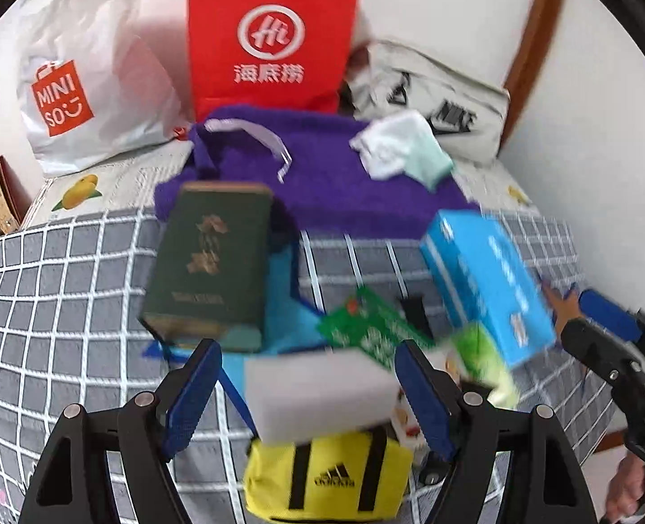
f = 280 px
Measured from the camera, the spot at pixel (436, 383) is 3.2 inches away.
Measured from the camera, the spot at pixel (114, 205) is 9.8 inches away.
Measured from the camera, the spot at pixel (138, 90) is 9.4 inches away.
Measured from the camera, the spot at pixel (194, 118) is 14.2 inches away.
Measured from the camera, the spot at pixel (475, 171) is 17.6 inches away.
